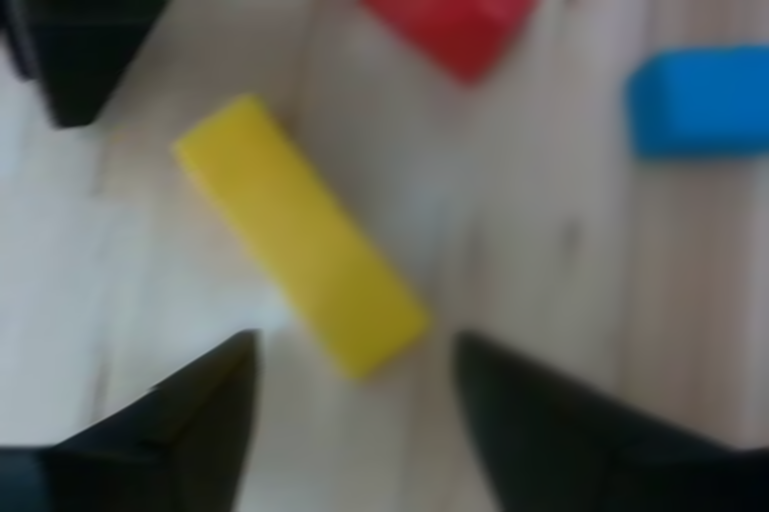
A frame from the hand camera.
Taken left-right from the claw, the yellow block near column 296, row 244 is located 1.5 centimeters left.
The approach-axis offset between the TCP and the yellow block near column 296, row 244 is 1.7 centimeters.
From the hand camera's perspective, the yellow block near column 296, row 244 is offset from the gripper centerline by 2.1 centimeters up.
